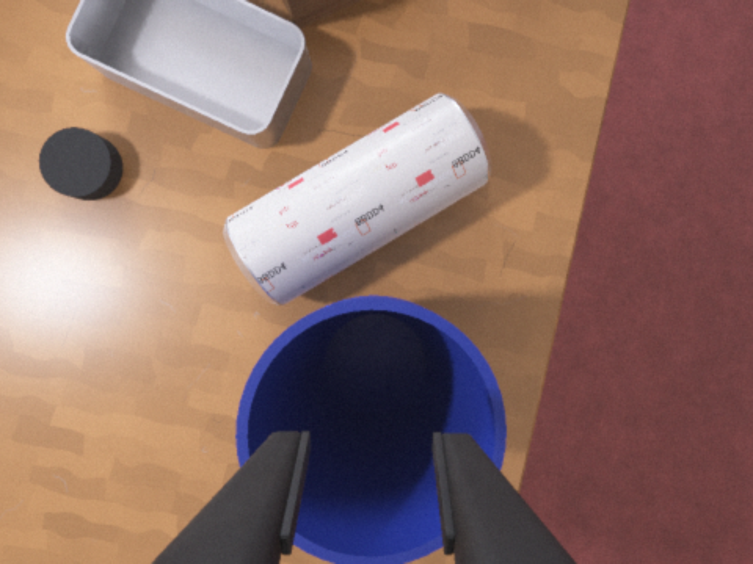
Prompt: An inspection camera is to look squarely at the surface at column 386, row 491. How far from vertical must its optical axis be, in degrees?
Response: 88°

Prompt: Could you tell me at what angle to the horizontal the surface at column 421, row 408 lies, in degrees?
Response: 80°

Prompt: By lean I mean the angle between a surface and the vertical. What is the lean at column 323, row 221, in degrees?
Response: 81°

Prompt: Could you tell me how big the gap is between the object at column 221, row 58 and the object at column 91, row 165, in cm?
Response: 3 centimeters

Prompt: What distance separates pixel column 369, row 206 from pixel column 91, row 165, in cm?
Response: 16 centimeters

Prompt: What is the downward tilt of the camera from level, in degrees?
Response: 90°

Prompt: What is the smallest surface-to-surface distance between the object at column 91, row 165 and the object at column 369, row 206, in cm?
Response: 7 centimeters

